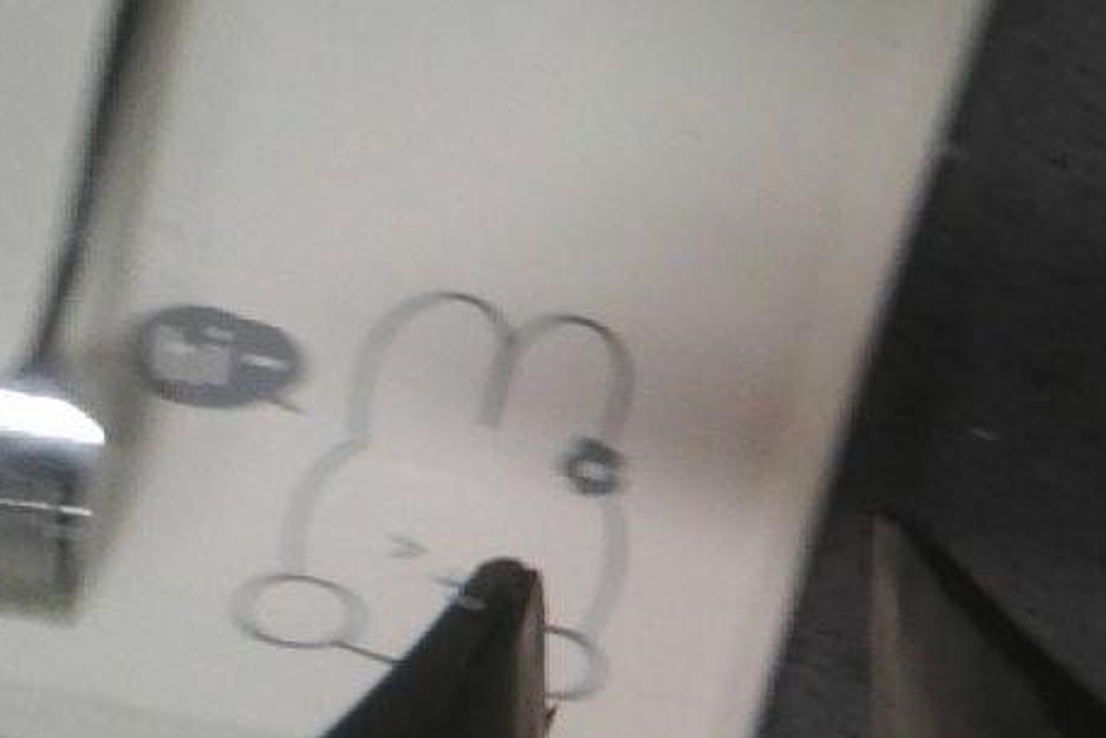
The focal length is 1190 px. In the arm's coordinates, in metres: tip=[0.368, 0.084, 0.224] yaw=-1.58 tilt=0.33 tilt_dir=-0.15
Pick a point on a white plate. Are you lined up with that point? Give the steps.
White plate: pixel (586, 47)
Going straight down, the gripper lands at: (691, 470)
Gap right in the picture ≈ -0.017 m
Gap up in the picture ≈ 0.078 m
Picture right, in the arm's axes = (cos(yaw), sin(yaw)) = (cos(-1.58), sin(-1.58)) = (-0.009, -1.000)
Picture up, in the arm's axes = (-sin(yaw), cos(yaw)) = (1.000, -0.009)
Move = gap right · picture right + gap up · picture up = -0.017 · (-0.009, -1.000) + 0.078 · (1.000, -0.009) = (0.078, 0.016) m
New position = tip + move = (0.368, 0.084) + (0.078, 0.016) = (0.446, 0.100) m
Length of the move = √(0.078² + 0.016²) = 0.080 m
Lined up (within 0.02 m)? 0.080 ≥ 0.02, so no
